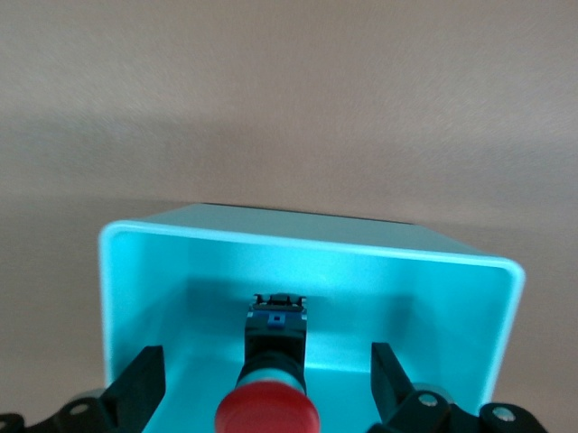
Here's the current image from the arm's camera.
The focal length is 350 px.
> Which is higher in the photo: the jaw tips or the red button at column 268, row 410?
The jaw tips.
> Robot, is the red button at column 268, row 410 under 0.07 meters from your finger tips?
Yes.
